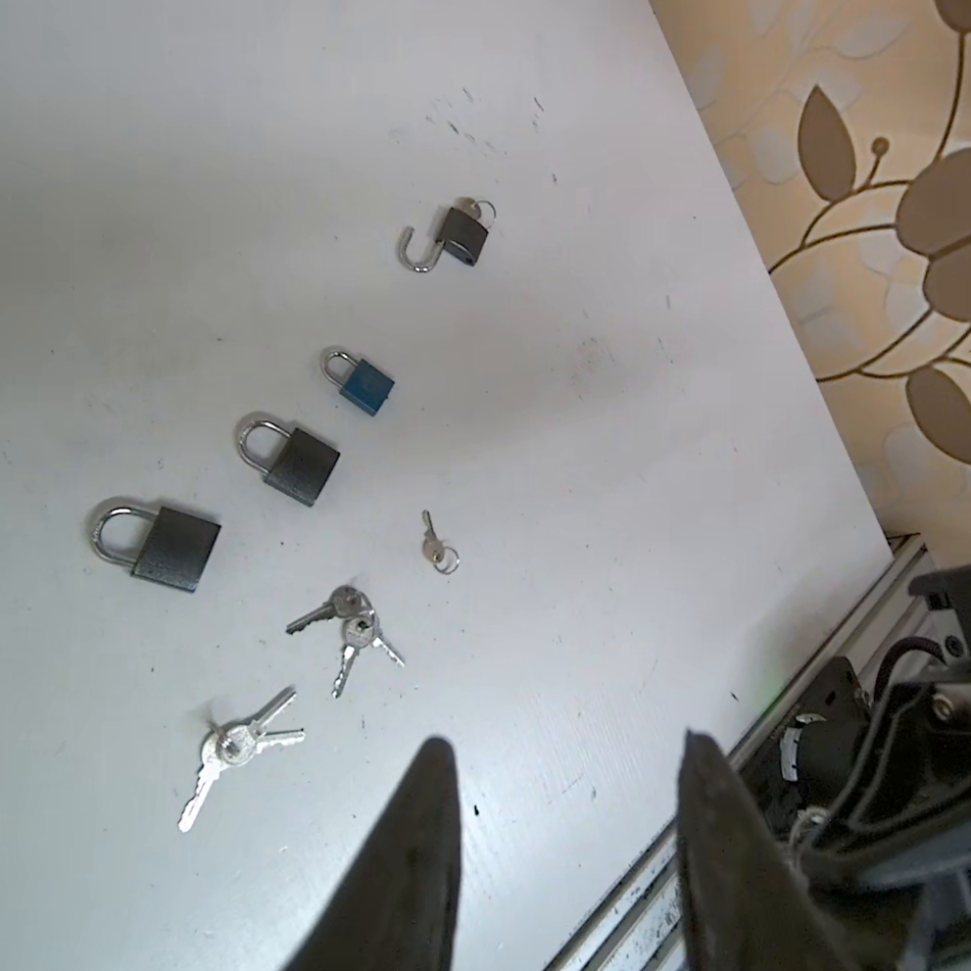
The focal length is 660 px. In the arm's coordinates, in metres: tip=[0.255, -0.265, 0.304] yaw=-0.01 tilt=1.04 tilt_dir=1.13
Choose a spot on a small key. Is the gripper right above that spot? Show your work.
Small key: pixel (344, 606)
Where the gripper would land: (206, 746)
Offset right in the image ≈ 0.053 m
Offset up in the image ≈ 0.064 m
Image right, in the arm's axes = (cos(yaw), sin(yaw)) = (cos(-0.01), sin(-0.01)) = (1.000, -0.010)
Image up, in the arm's axes = (-sin(yaw), cos(yaw)) = (0.010, 1.000)
Move = offset right * image right + offset up * image up = 0.053 * (1.000, -0.010) + 0.064 * (0.010, 1.000) = (0.054, 0.063) m
New position = tip + move = (0.255, -0.265) + (0.054, 0.063) = (0.309, -0.202) m
Length of the move = sqrt(0.054^2 + 0.063^2) = 0.083 m
Lined up (within 0.02 m)? 0.083 >= 0.02, so no
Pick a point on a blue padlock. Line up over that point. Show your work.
Blue padlock: pixel (364, 385)
Where the gripper would land: (206, 746)
Offset right in the image ≈ 0.043 m
Offset up in the image ≈ 0.180 m
Image right, in the arm's axes = (cos(yaw), sin(yaw)) = (cos(-0.01), sin(-0.01)) = (1.000, -0.010)
Image up, in the arm's axes = (-sin(yaw), cos(yaw)) = (0.010, 1.000)
Move = offset right * image right + offset up * image up = 0.043 * (1.000, -0.010) + 0.180 * (0.010, 1.000) = (0.045, 0.180) m
New position = tip + move = (0.255, -0.265) + (0.045, 0.180) = (0.300, -0.085) m
Length of the move = sqrt(0.045^2 + 0.180^2) = 0.186 m
Lined up already (within 0.02 m)? 0.186 >= 0.02, so no
